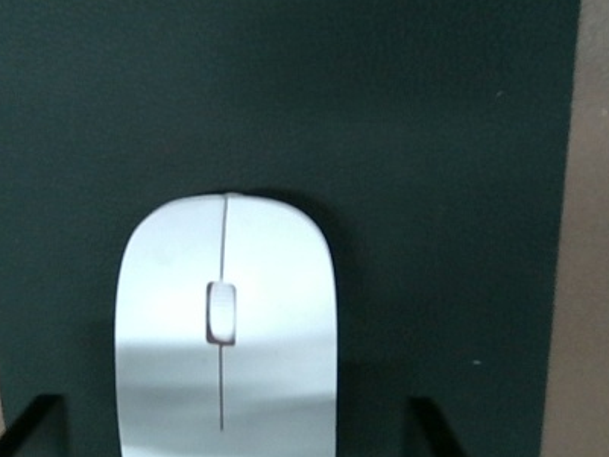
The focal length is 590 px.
**Question:** Point to the white mouse, then give the depth in centimeters.
**Answer:** column 224, row 369, 14.4 cm

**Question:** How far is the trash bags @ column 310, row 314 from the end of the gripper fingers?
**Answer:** This photo doesn't show any trash bags.

